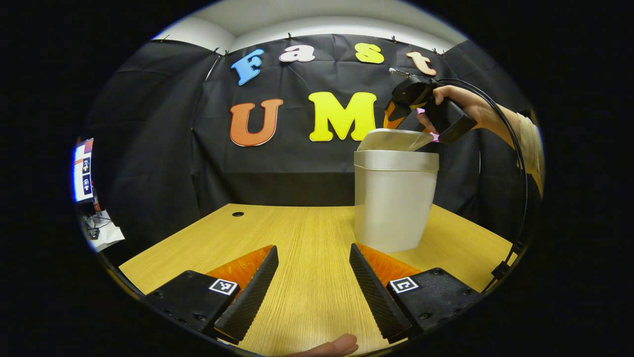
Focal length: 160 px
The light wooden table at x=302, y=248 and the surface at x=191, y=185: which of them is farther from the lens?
I think the surface at x=191, y=185.
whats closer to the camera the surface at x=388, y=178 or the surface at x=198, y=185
Should be the surface at x=388, y=178.
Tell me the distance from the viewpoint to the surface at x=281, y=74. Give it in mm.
Approximately 659 millimeters.
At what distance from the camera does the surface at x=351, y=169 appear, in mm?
Around 686 millimeters.
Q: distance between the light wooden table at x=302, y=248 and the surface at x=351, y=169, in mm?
Just about 451 millimeters.
